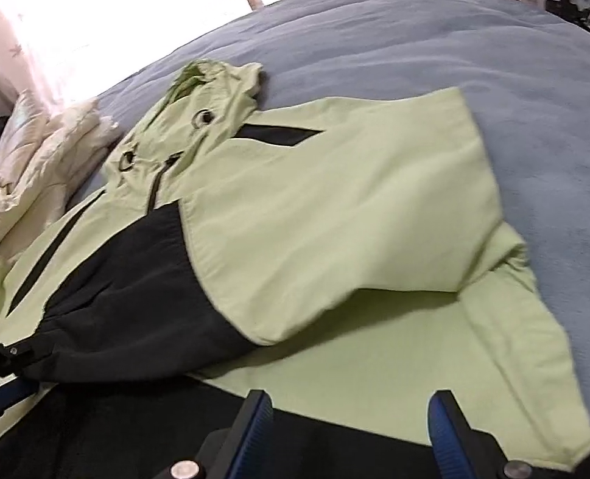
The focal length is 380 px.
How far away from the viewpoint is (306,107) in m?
0.377

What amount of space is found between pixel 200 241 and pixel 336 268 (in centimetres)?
11.4

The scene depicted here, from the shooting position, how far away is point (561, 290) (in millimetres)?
145

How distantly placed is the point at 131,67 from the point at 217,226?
1242 mm

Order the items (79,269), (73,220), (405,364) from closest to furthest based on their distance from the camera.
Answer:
(405,364) < (79,269) < (73,220)

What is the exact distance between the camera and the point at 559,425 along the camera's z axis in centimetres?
9.9

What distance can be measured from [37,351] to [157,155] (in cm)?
28.5

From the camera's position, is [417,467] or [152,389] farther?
[152,389]

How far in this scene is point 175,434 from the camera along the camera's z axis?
0.162 metres

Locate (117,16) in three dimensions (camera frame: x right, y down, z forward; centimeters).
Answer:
(-64.0, -80.1, 103.5)

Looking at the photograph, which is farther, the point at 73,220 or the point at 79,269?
the point at 73,220

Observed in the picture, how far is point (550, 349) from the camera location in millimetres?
123

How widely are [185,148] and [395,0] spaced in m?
0.531

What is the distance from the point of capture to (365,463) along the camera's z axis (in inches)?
4.86

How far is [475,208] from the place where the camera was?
7.47 inches

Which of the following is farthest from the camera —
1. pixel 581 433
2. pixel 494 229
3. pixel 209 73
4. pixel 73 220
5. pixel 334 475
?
pixel 209 73

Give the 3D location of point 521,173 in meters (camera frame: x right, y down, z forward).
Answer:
(0.144, -0.049, 0.209)

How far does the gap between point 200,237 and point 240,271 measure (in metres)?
0.056

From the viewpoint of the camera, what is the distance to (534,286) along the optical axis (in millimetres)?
150

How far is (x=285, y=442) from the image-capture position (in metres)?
0.142

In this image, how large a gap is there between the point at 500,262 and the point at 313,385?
11.1cm

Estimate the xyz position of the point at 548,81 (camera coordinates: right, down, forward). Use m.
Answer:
(0.235, -0.167, 0.280)

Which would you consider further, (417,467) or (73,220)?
(73,220)
